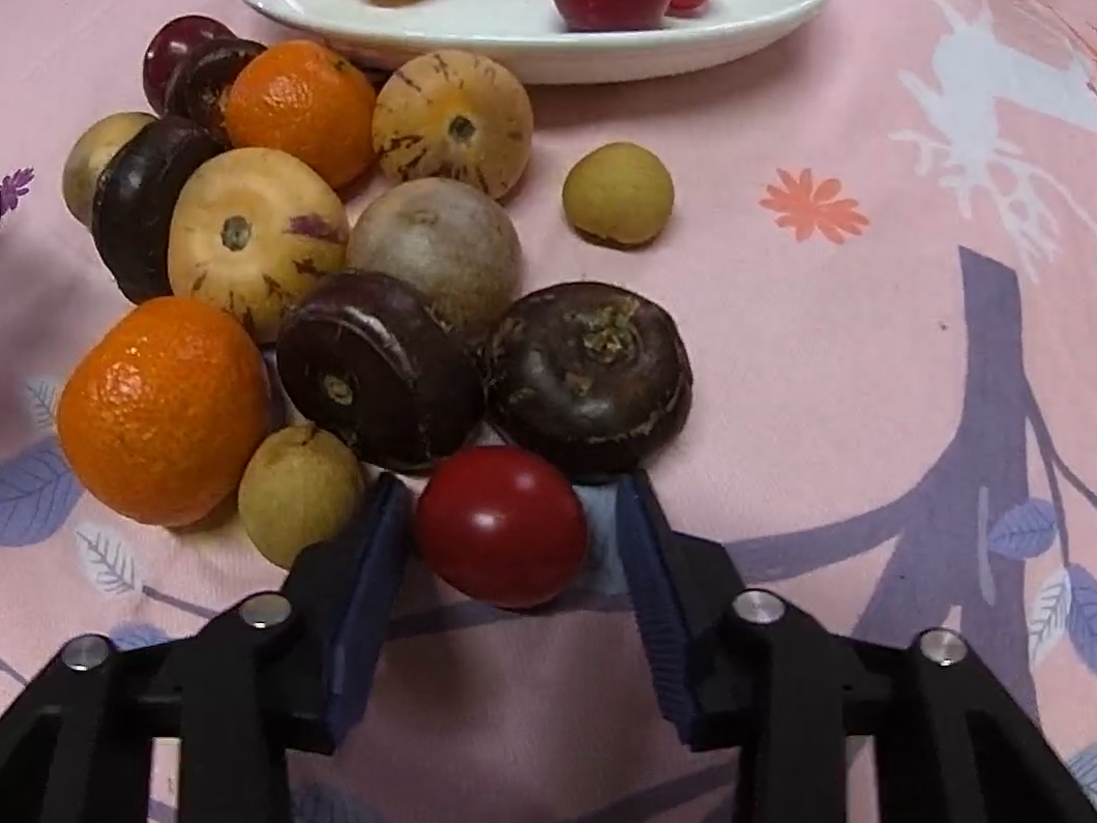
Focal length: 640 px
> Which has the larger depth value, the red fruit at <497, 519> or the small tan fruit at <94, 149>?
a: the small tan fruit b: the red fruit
a: the small tan fruit
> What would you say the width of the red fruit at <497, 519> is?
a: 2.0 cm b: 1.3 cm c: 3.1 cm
c: 3.1 cm
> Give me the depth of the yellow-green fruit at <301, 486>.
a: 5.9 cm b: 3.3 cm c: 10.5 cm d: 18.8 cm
c: 10.5 cm
